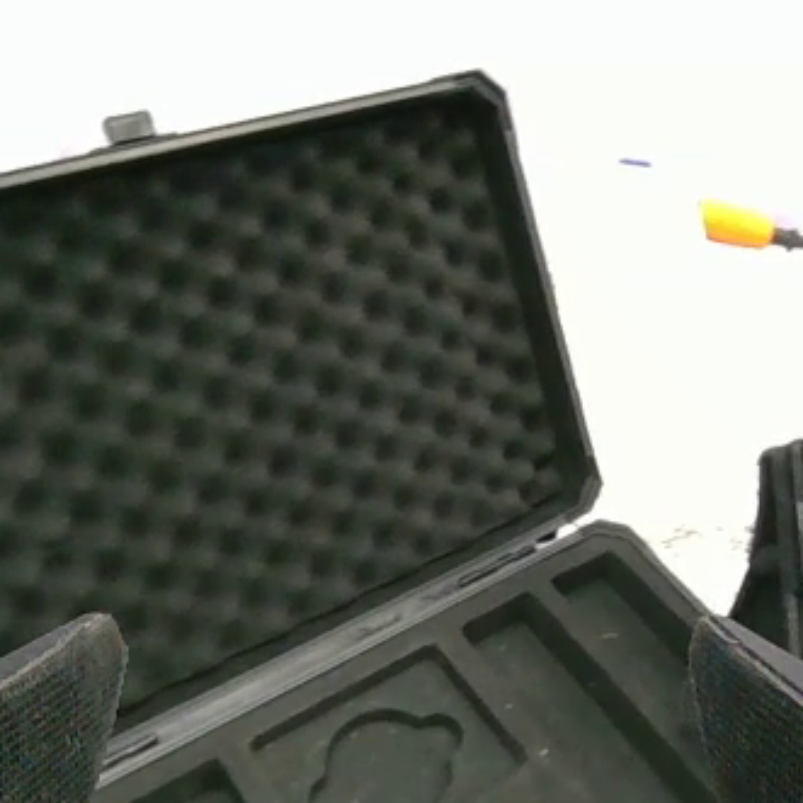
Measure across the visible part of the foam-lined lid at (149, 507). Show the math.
Real size ≈ 20.8 cm
Edge pixels: (75, 162), (190, 696)
Size in pixels = √((190 − 75)² + (696 − 162)²) = 546 px
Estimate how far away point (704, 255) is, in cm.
72.8
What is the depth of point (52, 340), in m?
0.369
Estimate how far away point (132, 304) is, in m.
0.385
